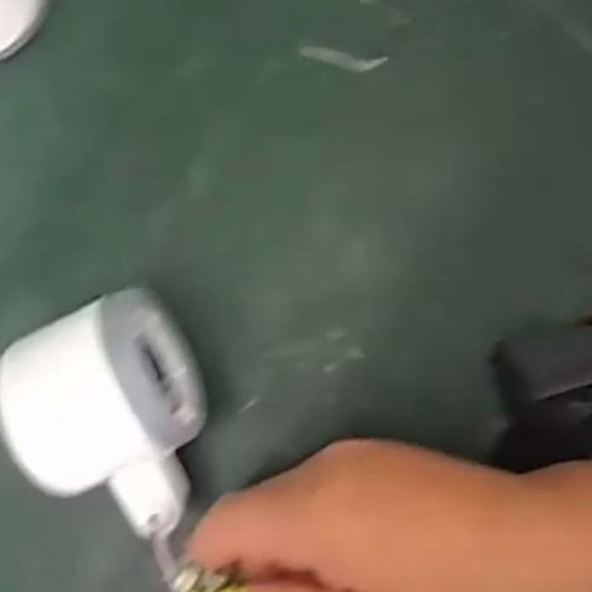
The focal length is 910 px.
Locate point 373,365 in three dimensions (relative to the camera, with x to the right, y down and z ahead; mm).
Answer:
(30, 26, 350)

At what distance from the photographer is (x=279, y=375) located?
0.36 m

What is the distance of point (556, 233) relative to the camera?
0.33 metres

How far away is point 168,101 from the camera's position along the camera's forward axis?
0.36 m

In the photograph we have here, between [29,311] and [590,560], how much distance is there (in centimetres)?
22.7

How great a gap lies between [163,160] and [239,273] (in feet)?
0.18

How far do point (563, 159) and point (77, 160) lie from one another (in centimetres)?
19.0

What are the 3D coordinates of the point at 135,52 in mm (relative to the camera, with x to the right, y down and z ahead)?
(-65, -98, 361)

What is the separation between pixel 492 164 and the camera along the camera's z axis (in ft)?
1.11

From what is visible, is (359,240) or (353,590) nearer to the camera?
(353,590)

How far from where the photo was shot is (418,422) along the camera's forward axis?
0.35m

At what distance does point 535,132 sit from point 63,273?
0.19m

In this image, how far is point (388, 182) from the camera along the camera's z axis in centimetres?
34.7

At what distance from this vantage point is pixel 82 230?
0.36m

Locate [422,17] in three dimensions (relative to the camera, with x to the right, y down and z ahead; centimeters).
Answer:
(4.9, -10.8, 34.5)

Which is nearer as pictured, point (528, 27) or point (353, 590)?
point (353, 590)

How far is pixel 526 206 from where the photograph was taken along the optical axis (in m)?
0.34

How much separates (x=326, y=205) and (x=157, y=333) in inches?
3.19

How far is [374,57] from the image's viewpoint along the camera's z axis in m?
0.35

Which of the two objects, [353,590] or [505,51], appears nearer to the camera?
[353,590]

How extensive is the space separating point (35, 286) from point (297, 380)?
11.2 cm
